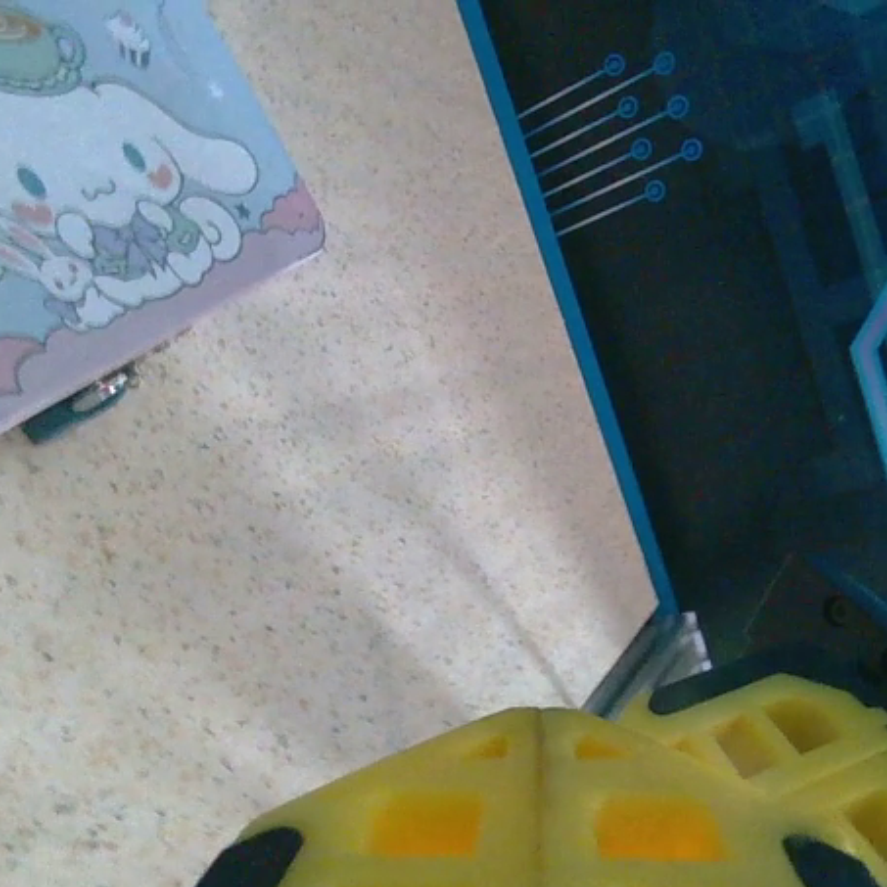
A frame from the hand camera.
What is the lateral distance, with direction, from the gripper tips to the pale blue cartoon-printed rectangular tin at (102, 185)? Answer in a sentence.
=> Compared with the fingertips, the pale blue cartoon-printed rectangular tin at (102, 185) sits off to the side by 4.6 inches to the left.
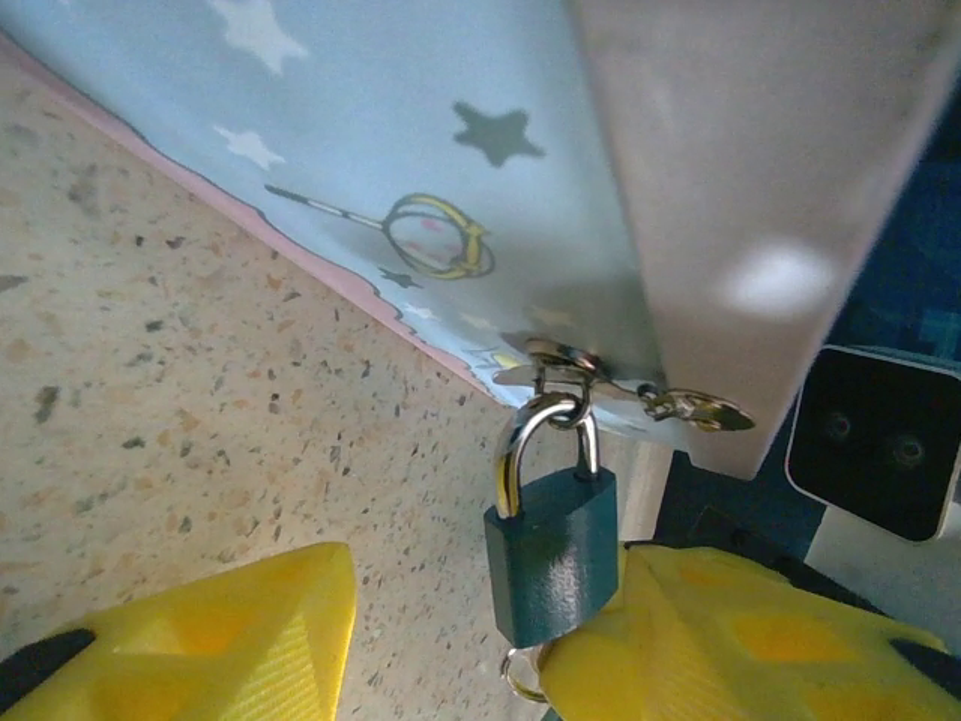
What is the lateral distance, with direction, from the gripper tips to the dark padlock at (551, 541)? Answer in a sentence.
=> Compared with the fingertips, the dark padlock at (551, 541) sits off to the side by 0.4 inches to the right.
